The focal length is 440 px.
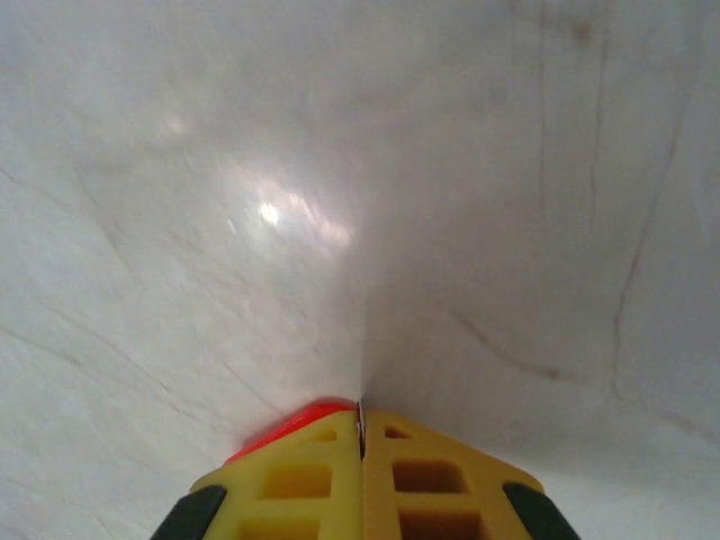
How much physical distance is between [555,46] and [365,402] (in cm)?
7.4

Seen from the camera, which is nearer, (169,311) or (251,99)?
(251,99)

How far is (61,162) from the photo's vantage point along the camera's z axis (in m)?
0.087

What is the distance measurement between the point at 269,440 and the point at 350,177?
7.1 cm

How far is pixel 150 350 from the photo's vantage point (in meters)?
0.107

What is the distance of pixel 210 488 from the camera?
2.49 inches

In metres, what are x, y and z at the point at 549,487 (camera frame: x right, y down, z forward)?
(0.042, 0.046, 0.094)

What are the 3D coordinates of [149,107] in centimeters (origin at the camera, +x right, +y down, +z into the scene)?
(-3.5, -2.8, 7.6)

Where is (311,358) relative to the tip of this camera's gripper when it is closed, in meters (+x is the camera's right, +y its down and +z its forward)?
(-0.011, -0.017, 0.001)

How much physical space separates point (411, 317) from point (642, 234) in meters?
0.039

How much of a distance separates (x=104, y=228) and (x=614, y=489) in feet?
0.388

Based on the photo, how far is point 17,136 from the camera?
86 millimetres

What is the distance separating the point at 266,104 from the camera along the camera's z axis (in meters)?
0.070

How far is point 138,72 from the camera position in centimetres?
7.3

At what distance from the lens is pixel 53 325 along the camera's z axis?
11.3 centimetres

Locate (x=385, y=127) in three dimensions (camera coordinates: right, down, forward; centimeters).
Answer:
(0.5, -2.2, 6.7)

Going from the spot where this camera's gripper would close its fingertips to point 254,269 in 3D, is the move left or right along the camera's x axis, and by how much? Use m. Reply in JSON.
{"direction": "left", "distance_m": 0.021}

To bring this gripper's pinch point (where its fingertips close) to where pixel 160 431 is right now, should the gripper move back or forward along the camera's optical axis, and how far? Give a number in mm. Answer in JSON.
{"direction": "forward", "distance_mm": 30}

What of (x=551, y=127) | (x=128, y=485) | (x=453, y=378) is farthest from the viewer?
(x=128, y=485)

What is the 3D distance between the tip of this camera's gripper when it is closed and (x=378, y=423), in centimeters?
1.1

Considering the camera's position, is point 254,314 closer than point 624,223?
No

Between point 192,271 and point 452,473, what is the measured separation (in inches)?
2.45

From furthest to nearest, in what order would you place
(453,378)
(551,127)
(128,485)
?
1. (128,485)
2. (453,378)
3. (551,127)

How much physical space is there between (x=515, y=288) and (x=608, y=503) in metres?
0.055

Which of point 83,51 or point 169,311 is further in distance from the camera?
point 169,311

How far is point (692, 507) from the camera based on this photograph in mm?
86

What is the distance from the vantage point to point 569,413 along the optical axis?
3.26 inches
